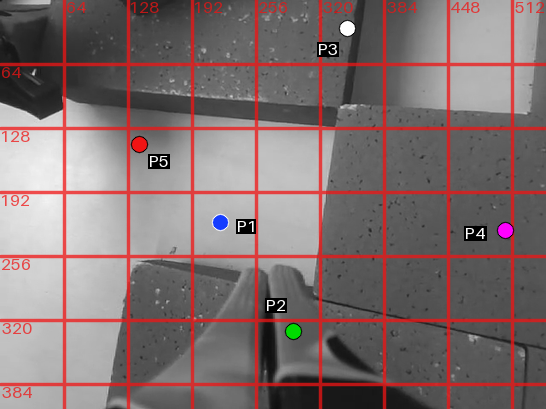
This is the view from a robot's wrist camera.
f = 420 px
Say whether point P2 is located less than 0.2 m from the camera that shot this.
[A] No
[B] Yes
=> [B] Yes
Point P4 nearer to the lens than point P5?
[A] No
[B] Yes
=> [B] Yes
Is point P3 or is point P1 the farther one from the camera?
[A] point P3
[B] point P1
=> [B] point P1
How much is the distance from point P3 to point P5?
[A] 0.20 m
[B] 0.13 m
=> [A] 0.20 m
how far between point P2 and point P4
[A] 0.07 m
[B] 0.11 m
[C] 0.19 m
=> [C] 0.19 m
